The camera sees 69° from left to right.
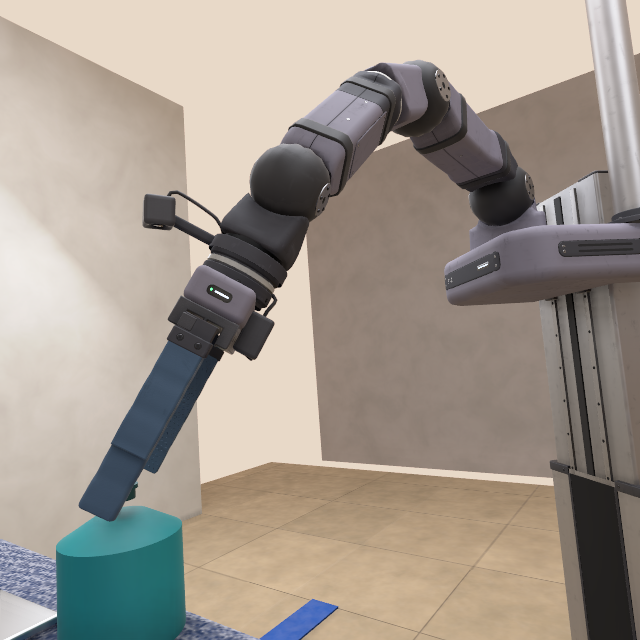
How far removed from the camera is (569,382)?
2.760 ft

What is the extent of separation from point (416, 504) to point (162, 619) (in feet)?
10.000

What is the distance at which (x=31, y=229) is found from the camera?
2552 millimetres

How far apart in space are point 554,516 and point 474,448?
45.55 inches

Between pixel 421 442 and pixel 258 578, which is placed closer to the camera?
pixel 258 578

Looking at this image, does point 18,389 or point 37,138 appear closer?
point 18,389

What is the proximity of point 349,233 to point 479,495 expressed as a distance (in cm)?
266.0

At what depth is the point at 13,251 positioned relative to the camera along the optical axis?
2.466 metres

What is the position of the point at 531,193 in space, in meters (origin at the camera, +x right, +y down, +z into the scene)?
(0.362, -0.217, 0.796)

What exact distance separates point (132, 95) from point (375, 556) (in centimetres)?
325.1

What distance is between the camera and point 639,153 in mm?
675

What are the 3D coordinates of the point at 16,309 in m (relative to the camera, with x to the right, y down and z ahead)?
(-1.599, -0.055, 2.446)

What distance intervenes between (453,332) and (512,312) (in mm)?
509

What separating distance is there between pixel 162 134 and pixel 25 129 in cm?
95.2

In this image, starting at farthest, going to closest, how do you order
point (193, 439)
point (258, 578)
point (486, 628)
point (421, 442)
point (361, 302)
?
point (361, 302)
point (421, 442)
point (193, 439)
point (258, 578)
point (486, 628)

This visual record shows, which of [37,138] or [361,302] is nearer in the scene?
[37,138]

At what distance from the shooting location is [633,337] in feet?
2.404

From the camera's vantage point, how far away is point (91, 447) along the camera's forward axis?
2681 mm

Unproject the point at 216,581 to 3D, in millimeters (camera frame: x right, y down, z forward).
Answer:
(-486, 1228, 2182)

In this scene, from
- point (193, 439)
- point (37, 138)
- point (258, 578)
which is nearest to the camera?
point (258, 578)

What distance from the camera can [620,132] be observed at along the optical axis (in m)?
0.686

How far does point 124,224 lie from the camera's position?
3016 mm

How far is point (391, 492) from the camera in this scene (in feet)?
11.266
